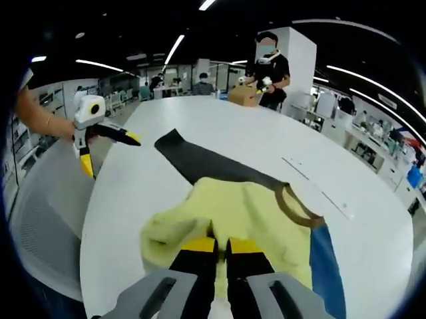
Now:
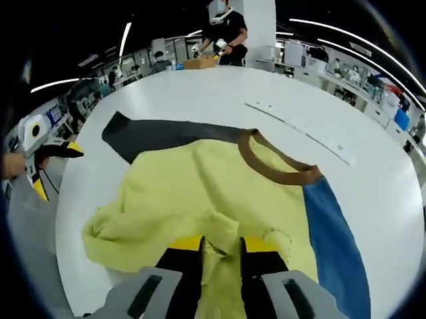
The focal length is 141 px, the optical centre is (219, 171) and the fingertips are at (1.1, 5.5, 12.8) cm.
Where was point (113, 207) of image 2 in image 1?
[171, 214]
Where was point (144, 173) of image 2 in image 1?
[205, 193]
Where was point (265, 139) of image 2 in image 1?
[293, 192]
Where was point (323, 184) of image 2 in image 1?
[324, 229]
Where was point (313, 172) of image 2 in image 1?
[320, 220]
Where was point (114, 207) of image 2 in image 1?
[171, 214]
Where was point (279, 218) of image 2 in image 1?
[294, 244]
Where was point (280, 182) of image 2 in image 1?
[297, 222]
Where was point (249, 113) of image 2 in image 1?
[282, 165]
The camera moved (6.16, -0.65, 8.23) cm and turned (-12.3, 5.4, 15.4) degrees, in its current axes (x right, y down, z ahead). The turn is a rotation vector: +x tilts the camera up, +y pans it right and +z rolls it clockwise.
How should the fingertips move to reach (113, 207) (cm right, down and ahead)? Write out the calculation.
Same point in image 1: (171, 214)
Lens distortion: too large to triangulate
Depth ≈ 13.7 cm
Right of the camera ≈ -13.4 cm
Down from the camera ≈ 4.5 cm
From the fingertips = (right, down, depth) - fingertips = (-13.4, 4.5, 13.7) - (1.1, 5.5, 12.8) = (-14.5, -1.0, 0.9) cm
Between the fingers? no
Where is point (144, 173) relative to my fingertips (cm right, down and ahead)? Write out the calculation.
Same point in image 1: (205, 193)
Lens distortion: too large to triangulate
Depth ≈ 18.5 cm
Right of the camera ≈ -10.9 cm
Down from the camera ≈ 0.2 cm
From the fingertips = (right, down, depth) - fingertips = (-10.9, 0.2, 18.5) - (1.1, 5.5, 12.8) = (-12.0, -5.3, 5.7) cm
Between the fingers? no
